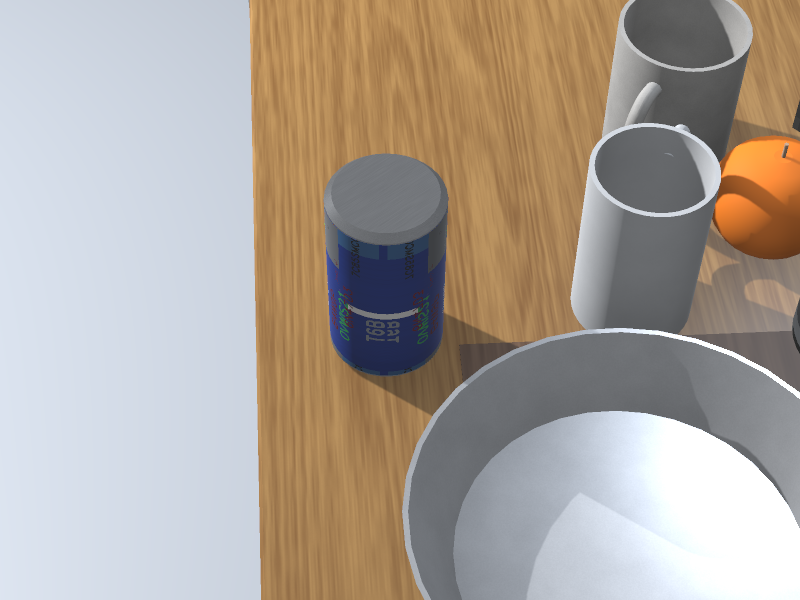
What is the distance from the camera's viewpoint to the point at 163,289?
6.911 feet

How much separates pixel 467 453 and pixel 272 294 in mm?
171

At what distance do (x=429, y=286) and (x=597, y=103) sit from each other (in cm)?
26.1

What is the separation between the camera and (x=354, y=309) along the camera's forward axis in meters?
0.84

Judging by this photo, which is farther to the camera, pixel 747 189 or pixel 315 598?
pixel 747 189

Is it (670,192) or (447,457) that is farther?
(670,192)

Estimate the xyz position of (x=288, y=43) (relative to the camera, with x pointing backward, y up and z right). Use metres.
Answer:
(-1.073, 0.178, -0.078)

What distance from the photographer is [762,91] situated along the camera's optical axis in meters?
1.04

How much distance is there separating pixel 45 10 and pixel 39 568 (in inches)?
40.40

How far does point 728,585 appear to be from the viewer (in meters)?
0.80

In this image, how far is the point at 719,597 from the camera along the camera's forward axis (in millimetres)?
794

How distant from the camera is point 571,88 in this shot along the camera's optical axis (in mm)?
1045

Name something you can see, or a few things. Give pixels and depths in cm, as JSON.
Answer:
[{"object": "can", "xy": [386, 262], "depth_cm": 80.8}]

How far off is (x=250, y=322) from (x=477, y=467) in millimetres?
1256

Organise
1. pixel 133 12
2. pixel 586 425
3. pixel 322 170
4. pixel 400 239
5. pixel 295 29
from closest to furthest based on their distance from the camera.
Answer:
1. pixel 400 239
2. pixel 586 425
3. pixel 322 170
4. pixel 295 29
5. pixel 133 12

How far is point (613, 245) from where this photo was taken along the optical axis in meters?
0.84

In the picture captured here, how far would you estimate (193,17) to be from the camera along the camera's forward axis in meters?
2.47

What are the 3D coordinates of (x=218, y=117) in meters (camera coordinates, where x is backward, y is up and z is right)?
(-2.322, 0.275, -0.273)
